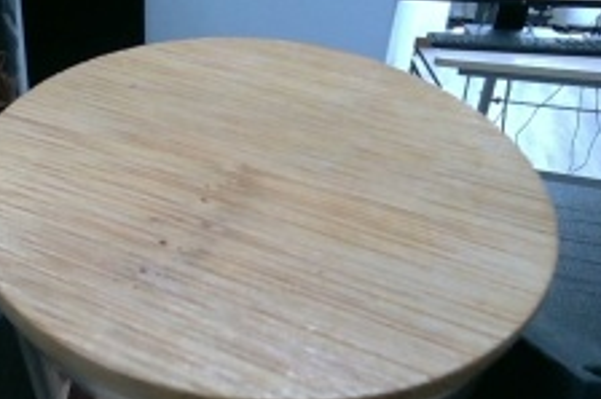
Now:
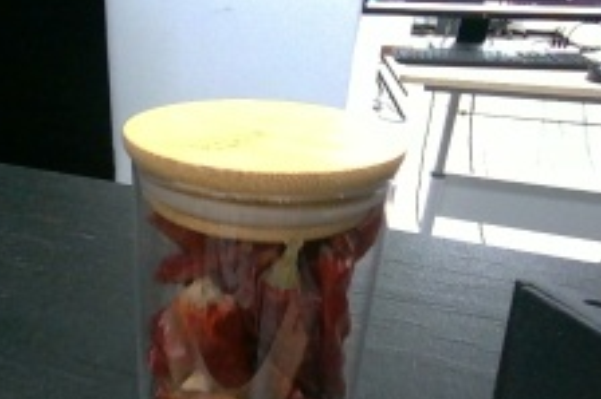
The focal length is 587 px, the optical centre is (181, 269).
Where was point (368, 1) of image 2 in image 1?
out of view
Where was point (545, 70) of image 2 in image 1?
[584, 57]
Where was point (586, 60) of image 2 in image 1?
out of view
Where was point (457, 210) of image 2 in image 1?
hidden
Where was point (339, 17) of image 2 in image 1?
[375, 0]
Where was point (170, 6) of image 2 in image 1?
out of view
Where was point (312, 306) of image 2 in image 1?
moved
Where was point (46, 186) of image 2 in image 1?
hidden
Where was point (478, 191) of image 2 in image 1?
hidden
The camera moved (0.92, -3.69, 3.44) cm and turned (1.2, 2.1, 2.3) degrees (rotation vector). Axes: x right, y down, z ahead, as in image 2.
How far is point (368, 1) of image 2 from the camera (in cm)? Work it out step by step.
Match in image 1: out of view, so can't triangulate
Depth by eye: about 182.9 cm
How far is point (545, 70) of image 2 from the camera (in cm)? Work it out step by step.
Match in image 1: (584, 57)
Lens distortion: small
Corrected for the turn = (584, 57) rotated by (-1.2, -2.1, -2.3) degrees = (542, 61)
Shift in y = 61 - 70 = -9 px, too small to triangulate
Depth by eye: about 139.3 cm
